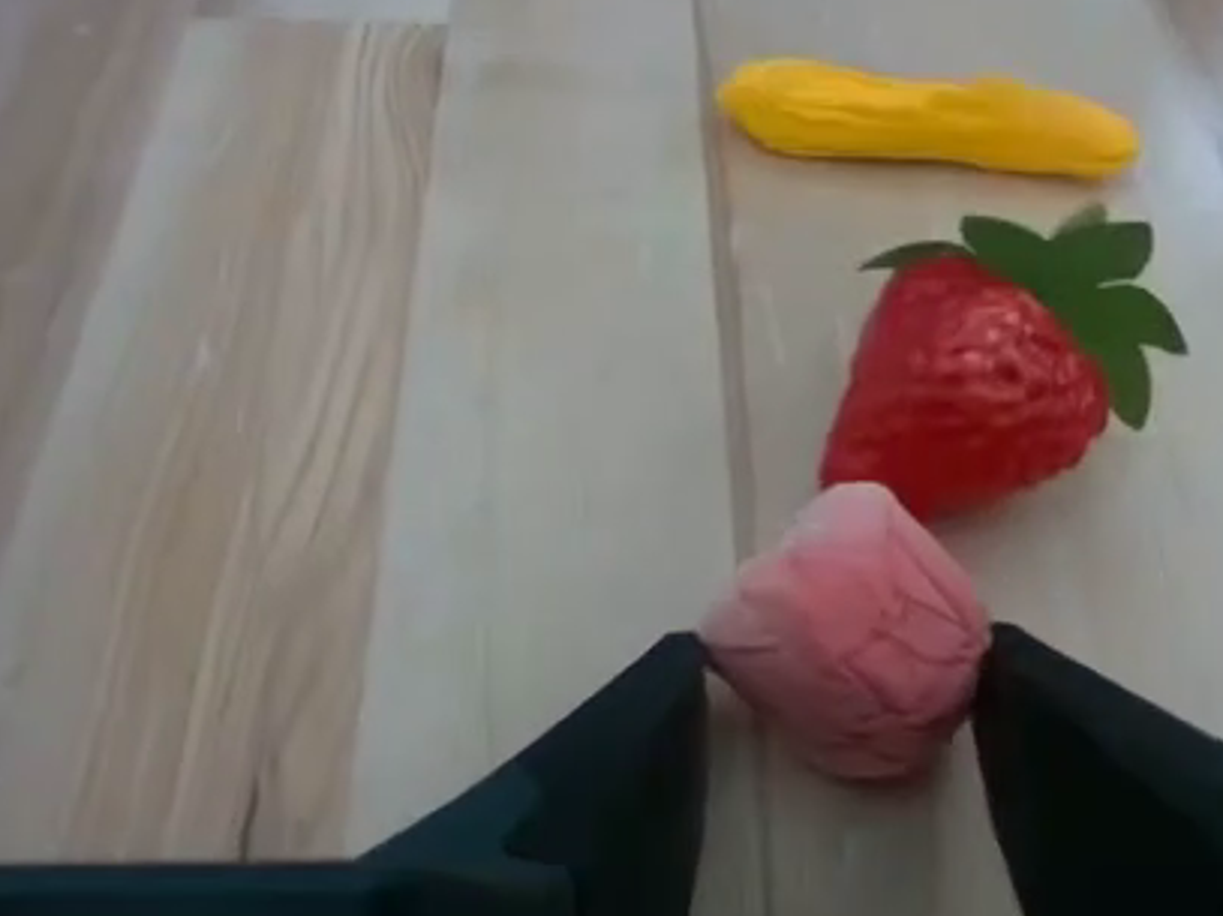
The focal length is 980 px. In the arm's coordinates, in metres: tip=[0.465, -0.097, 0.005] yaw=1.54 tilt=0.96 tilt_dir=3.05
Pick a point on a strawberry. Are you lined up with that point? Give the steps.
Strawberry: at (999, 367)
Where the gripper would land if it went straight down: (835, 672)
Error right in the image ≈ 0.016 m
Error up in the image ≈ 0.026 m
Image right, in the arm's axes = (cos(yaw), sin(yaw)) = (cos(1.54), sin(1.54)) = (0.031, 1.000)
Image up, in the arm's axes = (-sin(yaw), cos(yaw)) = (-1.000, 0.031)
Move = error right · image right + error up · image up = 0.016 · (0.031, 1.000) + 0.026 · (-1.000, 0.031) = (-0.026, 0.017) m
New position = tip + move = (0.465, -0.097) + (-0.026, 0.017) = (0.439, -0.080) m
Distance to move = √((-0.026)² + 0.017²) = 0.031 m
Lined up (within 0.02 m)? 0.031 ≥ 0.02, so no
